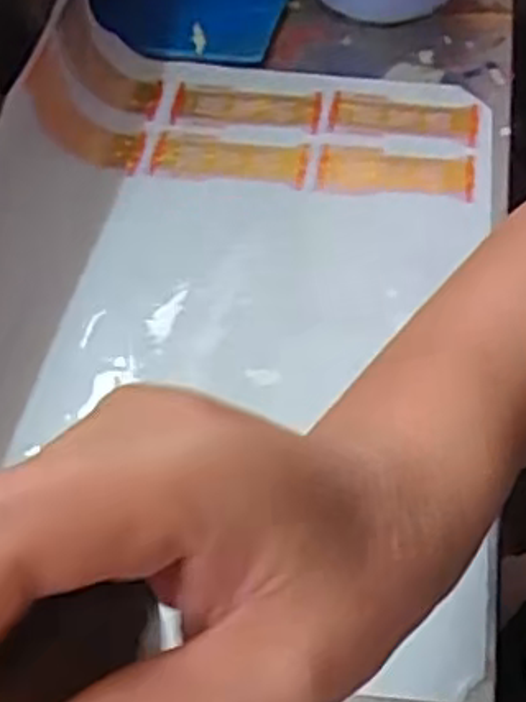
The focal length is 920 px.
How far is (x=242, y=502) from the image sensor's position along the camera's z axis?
0.17 metres

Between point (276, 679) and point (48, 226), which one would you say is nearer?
point (276, 679)

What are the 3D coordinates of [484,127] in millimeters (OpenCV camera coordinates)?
(142, -142, 589)

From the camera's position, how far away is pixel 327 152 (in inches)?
22.82

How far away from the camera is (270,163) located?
0.58 meters

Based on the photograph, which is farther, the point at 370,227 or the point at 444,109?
the point at 444,109

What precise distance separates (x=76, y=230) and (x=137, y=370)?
0.418ft

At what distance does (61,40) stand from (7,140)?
0.259 feet

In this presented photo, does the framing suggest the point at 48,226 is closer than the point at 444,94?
Yes

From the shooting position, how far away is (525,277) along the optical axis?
32.3cm

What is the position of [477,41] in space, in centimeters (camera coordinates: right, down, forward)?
(15.1, -21.4, 64.9)

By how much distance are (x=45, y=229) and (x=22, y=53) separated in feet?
0.31

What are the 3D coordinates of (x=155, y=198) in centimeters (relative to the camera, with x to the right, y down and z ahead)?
(-5.9, -8.6, 54.7)

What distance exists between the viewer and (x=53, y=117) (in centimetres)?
56.2

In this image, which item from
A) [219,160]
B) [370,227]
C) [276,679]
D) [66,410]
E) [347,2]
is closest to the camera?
[276,679]

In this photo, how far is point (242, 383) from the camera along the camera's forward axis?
0.47 metres

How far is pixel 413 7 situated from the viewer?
65.2cm

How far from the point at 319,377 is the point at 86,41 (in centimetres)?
26.8

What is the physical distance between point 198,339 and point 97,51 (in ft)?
0.73

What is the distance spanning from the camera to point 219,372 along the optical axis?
1.539ft

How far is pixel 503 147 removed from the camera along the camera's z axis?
1.886 ft

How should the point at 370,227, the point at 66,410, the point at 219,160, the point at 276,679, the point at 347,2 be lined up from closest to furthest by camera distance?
the point at 276,679
the point at 66,410
the point at 370,227
the point at 219,160
the point at 347,2

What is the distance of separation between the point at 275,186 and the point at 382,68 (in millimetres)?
136
